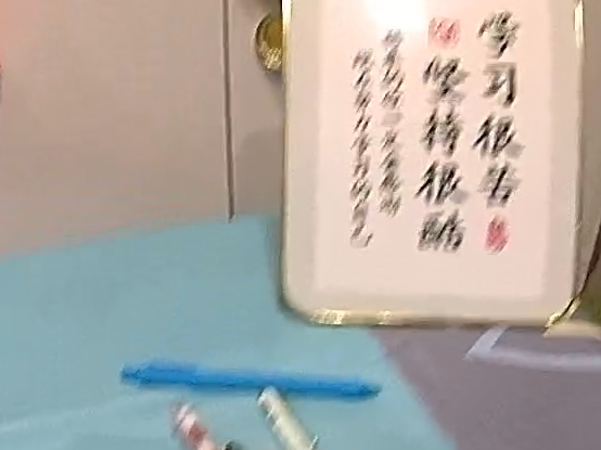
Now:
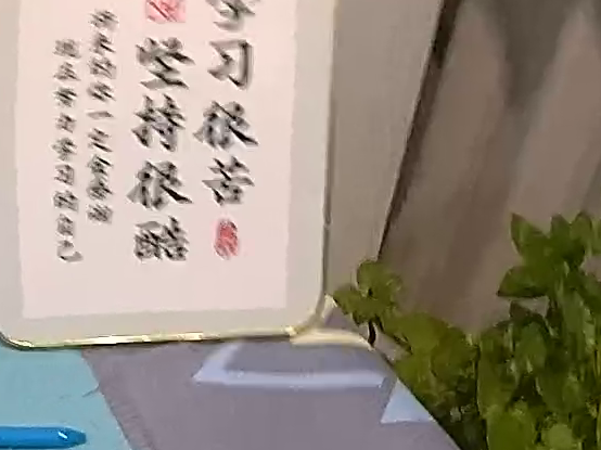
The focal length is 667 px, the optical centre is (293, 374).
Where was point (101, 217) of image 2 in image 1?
[391, 208]
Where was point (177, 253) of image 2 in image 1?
[455, 243]
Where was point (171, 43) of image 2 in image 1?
[452, 64]
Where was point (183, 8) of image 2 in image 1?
[461, 34]
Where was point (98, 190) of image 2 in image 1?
[389, 185]
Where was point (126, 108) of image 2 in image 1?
[413, 118]
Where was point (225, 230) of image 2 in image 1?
[495, 227]
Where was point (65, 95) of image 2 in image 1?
[362, 103]
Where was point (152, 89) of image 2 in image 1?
[435, 103]
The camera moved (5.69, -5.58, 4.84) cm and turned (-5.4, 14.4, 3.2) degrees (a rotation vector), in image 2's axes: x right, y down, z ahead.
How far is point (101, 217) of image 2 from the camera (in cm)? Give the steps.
In image 1: (391, 208)
Lens distortion: too large to triangulate
Depth ≈ 33.9 cm
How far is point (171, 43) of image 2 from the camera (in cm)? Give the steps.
In image 1: (452, 64)
Lens distortion: too large to triangulate
Depth ≈ 31.6 cm
